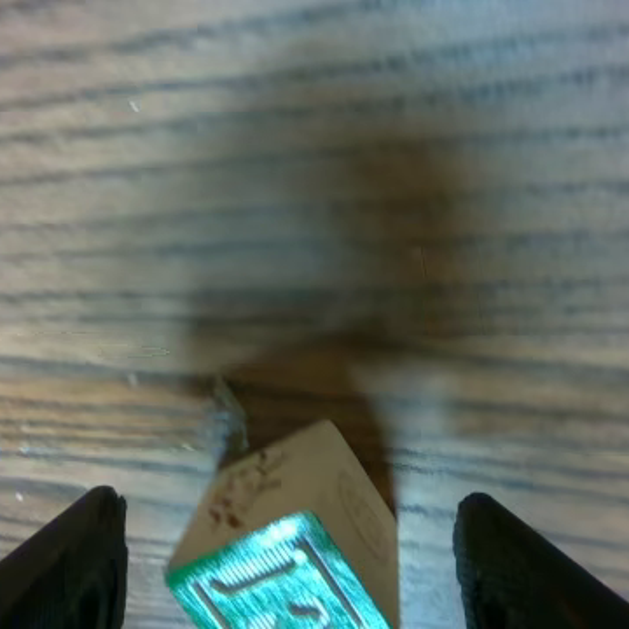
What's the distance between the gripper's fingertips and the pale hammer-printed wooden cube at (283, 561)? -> 0.9 cm
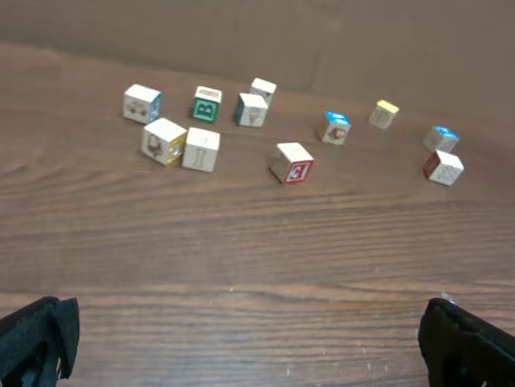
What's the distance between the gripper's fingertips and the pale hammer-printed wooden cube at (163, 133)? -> 25.9 cm
